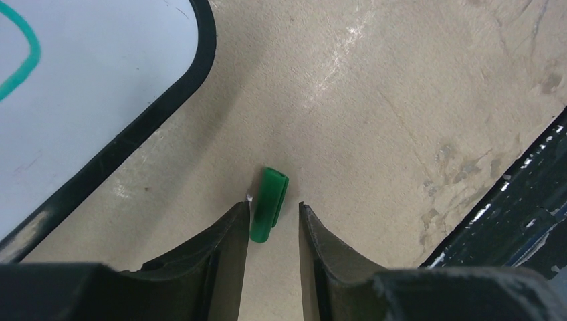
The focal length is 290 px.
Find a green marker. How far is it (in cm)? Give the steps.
Location: (270, 196)
Edge pixels: (256, 203), (280, 209)
Apparent size = √((280 - 256)² + (209 - 203)²) = 25 px
Actual size ≈ 1.3 cm
Distance = focal length × actual size / apparent size = 290 × 1.3 / 25 = 15.1 cm
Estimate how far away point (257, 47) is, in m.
0.13
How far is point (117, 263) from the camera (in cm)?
15.2
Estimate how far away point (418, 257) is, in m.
0.20
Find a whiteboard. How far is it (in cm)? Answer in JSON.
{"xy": [103, 51], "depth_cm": 7.4}
